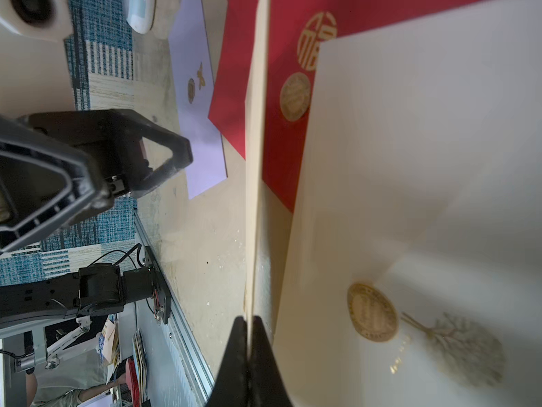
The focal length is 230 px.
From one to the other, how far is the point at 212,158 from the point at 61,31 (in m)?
0.141

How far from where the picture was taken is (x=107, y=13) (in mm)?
546

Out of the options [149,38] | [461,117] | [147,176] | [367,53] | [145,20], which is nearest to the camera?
[461,117]

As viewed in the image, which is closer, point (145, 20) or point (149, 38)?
point (145, 20)

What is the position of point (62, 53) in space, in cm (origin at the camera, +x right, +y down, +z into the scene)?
(-12.7, -8.5, 12.7)

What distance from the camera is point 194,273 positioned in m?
0.307

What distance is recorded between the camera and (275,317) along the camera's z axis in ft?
0.577

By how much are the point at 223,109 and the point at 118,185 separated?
110 millimetres

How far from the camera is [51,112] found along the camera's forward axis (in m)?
0.128

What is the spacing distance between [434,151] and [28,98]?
209 mm

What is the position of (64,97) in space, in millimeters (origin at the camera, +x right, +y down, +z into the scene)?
(-133, -63, 134)

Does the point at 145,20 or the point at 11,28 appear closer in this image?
the point at 11,28

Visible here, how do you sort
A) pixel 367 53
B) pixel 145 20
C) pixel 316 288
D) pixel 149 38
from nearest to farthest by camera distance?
pixel 367 53 → pixel 316 288 → pixel 145 20 → pixel 149 38

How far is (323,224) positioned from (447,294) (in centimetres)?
5.8

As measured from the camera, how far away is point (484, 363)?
0.088 m

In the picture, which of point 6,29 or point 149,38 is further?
point 149,38

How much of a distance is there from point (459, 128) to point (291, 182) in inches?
3.30

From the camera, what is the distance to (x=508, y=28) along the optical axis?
7.7 cm

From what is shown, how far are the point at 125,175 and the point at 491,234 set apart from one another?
20.6 centimetres

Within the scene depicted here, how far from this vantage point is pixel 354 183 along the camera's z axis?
11.8cm

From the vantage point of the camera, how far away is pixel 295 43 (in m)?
0.140

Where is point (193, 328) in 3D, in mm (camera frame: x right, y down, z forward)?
(-114, 169, 327)

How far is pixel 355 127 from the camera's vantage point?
115 mm
